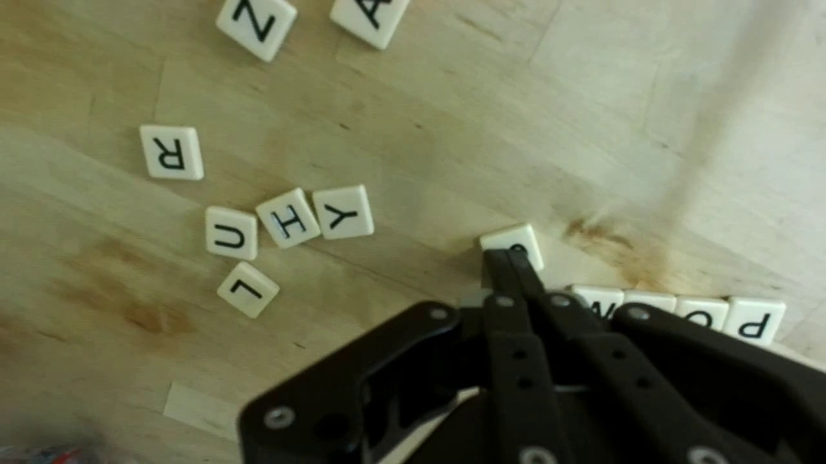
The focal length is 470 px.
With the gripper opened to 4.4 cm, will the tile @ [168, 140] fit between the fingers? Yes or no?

Yes.

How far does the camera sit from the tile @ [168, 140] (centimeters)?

16.3 cm.

